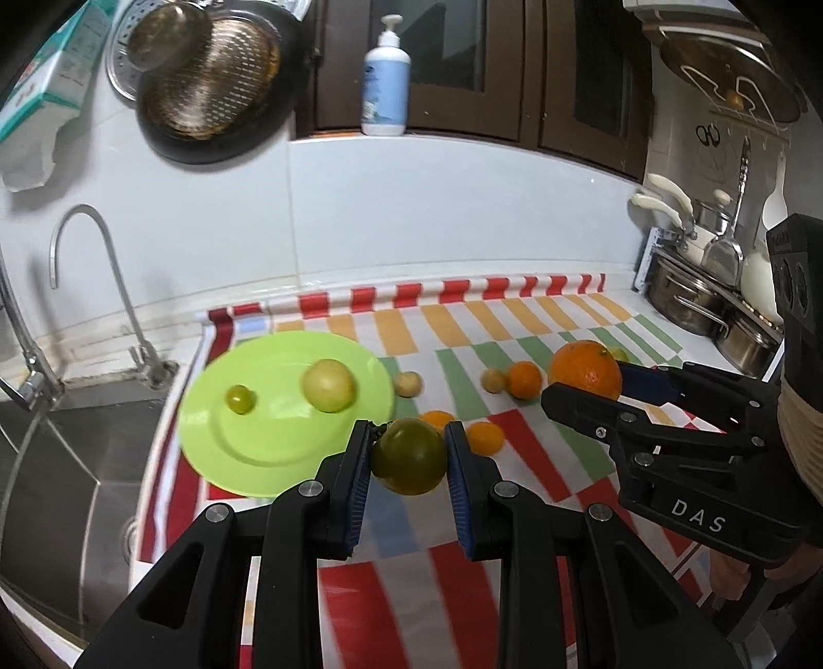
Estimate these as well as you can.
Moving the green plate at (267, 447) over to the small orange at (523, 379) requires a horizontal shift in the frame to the right.
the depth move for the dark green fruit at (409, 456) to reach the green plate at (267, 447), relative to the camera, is farther
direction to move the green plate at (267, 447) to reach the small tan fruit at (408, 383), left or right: right
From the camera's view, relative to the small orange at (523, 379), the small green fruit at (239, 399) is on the left.
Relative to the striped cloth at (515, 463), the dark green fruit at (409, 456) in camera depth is closer.
